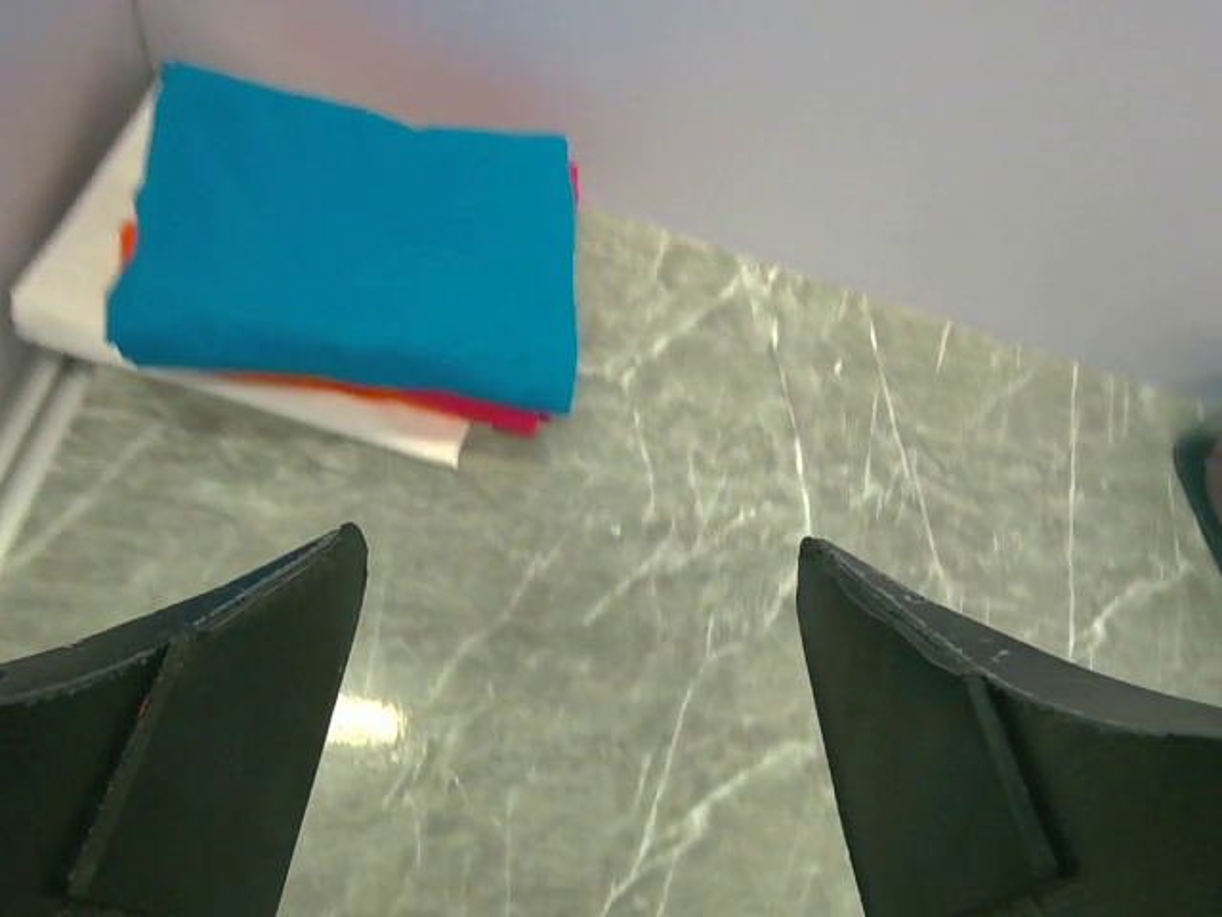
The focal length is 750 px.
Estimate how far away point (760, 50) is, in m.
0.486
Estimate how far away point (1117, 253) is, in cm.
60.8
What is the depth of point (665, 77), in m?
0.508
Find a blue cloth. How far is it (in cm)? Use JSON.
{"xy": [325, 239], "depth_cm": 41.8}
